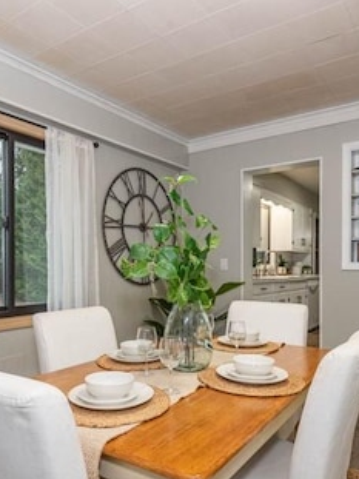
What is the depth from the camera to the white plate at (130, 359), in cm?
176.6
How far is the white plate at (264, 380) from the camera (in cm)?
148.3
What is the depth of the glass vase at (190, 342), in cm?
159.3
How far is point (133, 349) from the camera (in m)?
1.780
